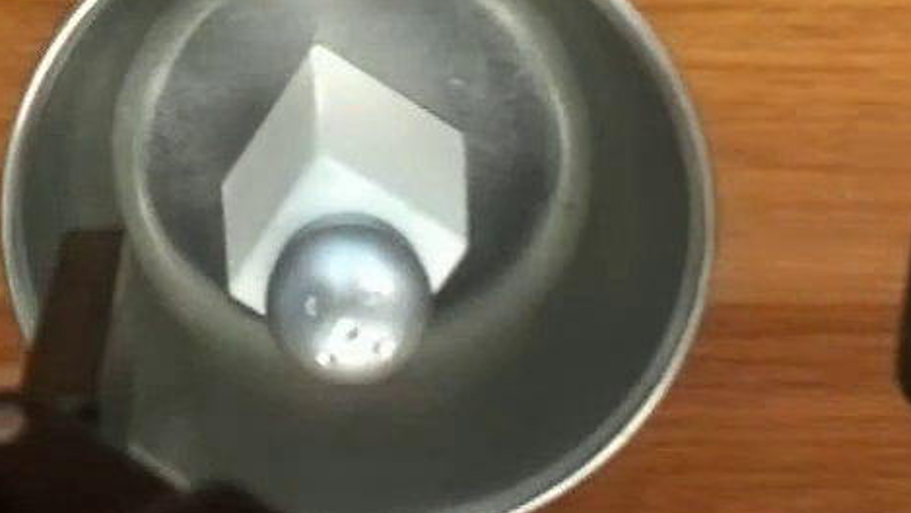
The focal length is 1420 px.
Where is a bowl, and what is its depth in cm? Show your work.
Position in the image: (624, 276)
Edges: (42, 58), (686, 350)
Apparent size = sqrt((686 - 42)^2 + (350 - 58)^2) = 707 px
Real size ≈ 11.8 cm
Distance = focal length * real size / apparent size = 1420 * 11.8 / 707 = 23.7 cm
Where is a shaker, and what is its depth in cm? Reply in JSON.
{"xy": [385, 144], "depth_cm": 26.5}
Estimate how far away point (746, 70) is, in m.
0.278
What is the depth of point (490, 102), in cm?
27.6
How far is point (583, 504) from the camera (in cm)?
30.7
